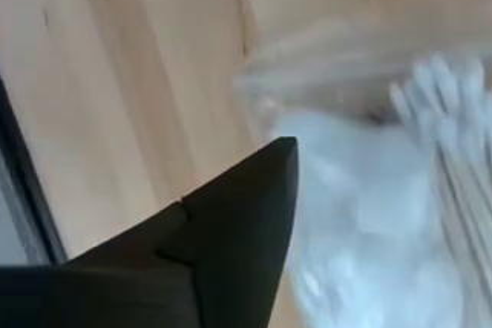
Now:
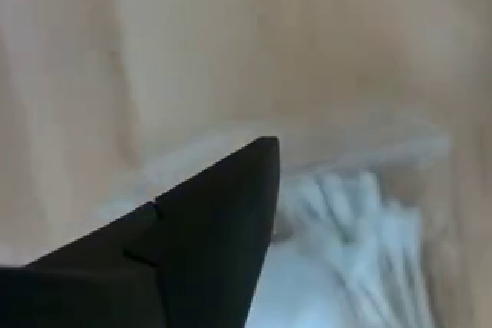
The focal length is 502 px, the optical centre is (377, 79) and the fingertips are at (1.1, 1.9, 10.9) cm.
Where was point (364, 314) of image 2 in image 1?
[465, 188]
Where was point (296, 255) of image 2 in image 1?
[402, 142]
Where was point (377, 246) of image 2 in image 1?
[480, 131]
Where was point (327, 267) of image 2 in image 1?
[431, 150]
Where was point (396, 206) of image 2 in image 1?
out of view
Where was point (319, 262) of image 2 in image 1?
[423, 149]
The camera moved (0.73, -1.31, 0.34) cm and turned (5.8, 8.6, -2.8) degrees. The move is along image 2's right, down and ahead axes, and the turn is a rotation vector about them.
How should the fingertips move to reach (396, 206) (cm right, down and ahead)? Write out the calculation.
In image 1: out of view, so can't triangulate
Depth ≈ 13.0 cm
Right of the camera = (x - centre x) · depth / focal length = (396 - 377) · 13.0 / 502 = 0.5 cm
Down from the camera = (y - centre y) · depth / focal length = (206 - 79) · 13.0 / 502 = 3.3 cm
Offset = (right, down, depth) - fingertips = (0.5, 3.3, 13.0) - (1.1, 1.9, 10.9) = (-0.6, 1.4, 2.1) cm
Would closing now pinch that exact spot? no
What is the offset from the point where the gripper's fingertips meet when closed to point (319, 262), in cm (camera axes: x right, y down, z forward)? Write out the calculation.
In image 1: (423, 149)
Lens distortion: small
Corrected for the turn = (423, 149) rotated by (-5.8, -8.6, 2.8) degrees = (343, 202)
Disparity in y = 202 - 262 = -60 px
Pixels from centre = 202 - 79 = 123 px
Depth = (focal length · move down - pixels from centre · move ahead) / disparity = (502 · (-1.31) - 123 · 0.34) / (-60) = (-657.62 - 41.82) / (-60) = -699.44 / (-60) = 11.7 cm
Right of the camera = (x - centre x) · depth / focal length = (319 - 377) · 11.7 / 502 = -1.4 cm
Down from the camera = (y - centre y) · depth / focal length = (262 - 79) · 11.7 / 502 = 4.3 cm
Offset = (right, down, depth) - fingertips = (-1.4, 4.3, 11.7) - (1.1, 1.9, 10.9) = (-2.5, 2.4, 0.8) cm
Would closing now pinch that exact spot? no
